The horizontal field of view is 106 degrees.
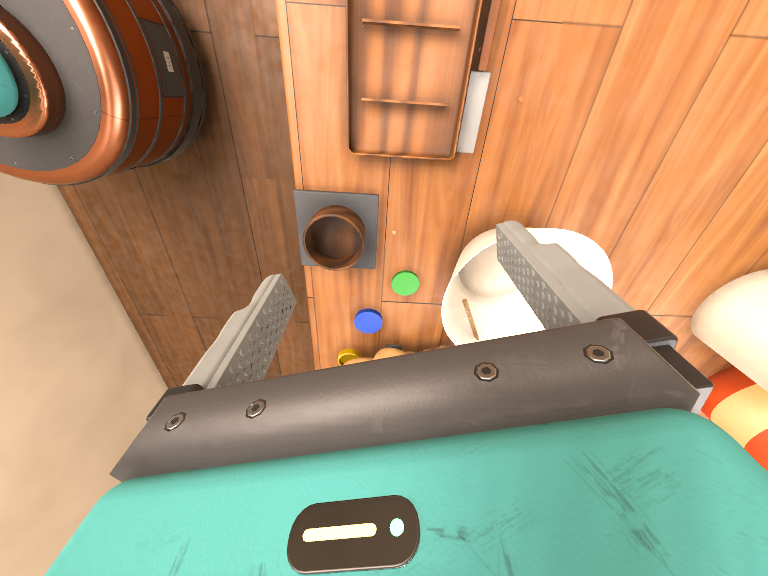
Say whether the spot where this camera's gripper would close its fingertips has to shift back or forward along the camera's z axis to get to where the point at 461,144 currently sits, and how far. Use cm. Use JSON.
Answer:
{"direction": "forward", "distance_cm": 28.2}

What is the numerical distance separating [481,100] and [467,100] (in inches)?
0.77

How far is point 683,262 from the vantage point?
0.546 m

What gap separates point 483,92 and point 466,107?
0.027m

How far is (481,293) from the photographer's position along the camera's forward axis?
0.582 metres

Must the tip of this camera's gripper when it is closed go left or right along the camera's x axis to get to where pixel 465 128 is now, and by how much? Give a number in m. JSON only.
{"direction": "right", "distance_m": 0.117}

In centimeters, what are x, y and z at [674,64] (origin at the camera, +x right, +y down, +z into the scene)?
(38.5, -29.6, 38.4)

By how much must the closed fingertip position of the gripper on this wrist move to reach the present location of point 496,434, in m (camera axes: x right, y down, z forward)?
(0.017, 0.036, -0.104)

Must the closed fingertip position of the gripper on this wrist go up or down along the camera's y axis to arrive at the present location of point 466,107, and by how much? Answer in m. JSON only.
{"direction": "up", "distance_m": 0.243}

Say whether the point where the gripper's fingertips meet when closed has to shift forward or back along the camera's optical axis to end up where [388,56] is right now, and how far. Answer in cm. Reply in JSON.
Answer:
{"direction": "forward", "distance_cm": 22.7}

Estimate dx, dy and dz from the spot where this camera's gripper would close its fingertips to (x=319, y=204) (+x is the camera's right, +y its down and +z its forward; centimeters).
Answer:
(-10.9, -12.7, 32.8)

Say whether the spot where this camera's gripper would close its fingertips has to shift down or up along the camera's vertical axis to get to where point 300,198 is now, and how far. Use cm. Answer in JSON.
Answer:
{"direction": "up", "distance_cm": 13.5}

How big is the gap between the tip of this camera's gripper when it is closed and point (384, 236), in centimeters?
37.8

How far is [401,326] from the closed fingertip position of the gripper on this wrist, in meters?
0.497

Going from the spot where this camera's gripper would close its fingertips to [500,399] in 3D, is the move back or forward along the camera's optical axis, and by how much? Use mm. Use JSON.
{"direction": "back", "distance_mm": 100}

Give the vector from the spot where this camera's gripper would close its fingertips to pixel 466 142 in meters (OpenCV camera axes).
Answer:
(0.121, -0.206, 0.281)

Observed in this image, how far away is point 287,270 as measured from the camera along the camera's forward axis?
1.412 m

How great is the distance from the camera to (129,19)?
0.671 meters

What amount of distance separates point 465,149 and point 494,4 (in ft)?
0.520

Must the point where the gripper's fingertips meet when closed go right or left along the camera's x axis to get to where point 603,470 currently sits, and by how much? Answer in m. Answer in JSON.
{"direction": "right", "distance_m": 0.028}
